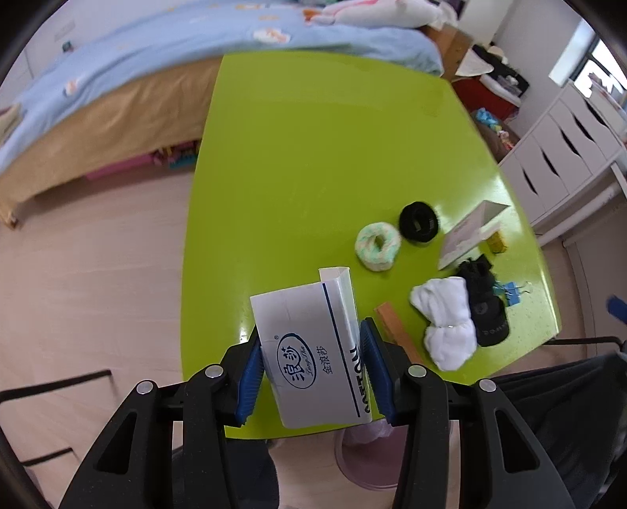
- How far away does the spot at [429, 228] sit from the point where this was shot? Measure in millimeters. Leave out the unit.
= 201
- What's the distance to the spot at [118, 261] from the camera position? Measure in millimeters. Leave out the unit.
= 536
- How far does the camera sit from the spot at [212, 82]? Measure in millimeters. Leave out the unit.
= 398
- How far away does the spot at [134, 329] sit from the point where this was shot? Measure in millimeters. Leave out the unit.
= 478
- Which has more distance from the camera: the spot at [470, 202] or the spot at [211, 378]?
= spot at [470, 202]
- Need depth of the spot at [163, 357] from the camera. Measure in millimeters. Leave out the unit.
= 468
